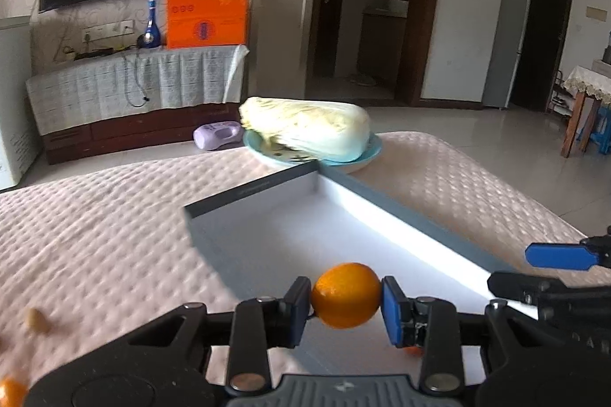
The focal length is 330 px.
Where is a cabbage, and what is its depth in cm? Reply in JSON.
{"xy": [328, 130], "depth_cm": 43.8}
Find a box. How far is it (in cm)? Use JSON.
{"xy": [208, 7], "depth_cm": 126.9}
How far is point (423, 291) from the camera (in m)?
0.286
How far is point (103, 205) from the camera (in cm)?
33.1
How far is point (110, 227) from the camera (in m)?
0.302
